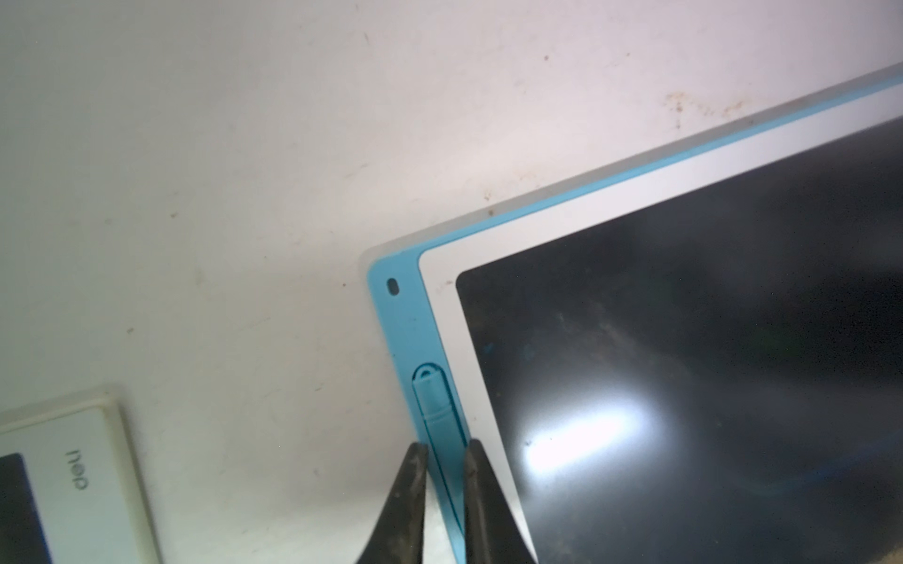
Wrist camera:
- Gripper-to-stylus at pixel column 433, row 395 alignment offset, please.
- Go 4 mm to the left and 24 mm up.
